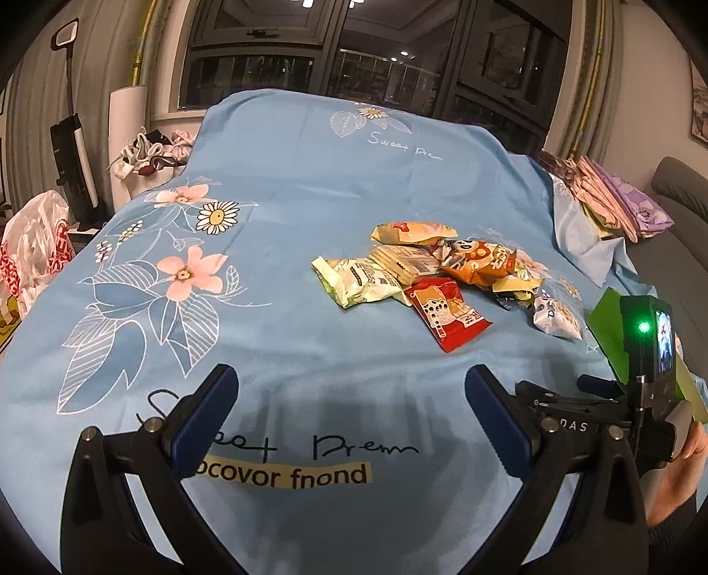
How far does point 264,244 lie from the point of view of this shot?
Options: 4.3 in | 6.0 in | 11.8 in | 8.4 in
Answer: 11.8 in
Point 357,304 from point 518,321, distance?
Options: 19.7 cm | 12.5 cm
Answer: 19.7 cm
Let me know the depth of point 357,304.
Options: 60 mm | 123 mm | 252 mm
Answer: 252 mm
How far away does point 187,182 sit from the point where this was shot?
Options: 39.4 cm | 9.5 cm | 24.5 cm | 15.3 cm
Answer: 39.4 cm
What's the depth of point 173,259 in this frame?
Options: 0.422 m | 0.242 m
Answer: 0.242 m
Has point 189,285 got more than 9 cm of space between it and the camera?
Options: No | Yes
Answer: Yes
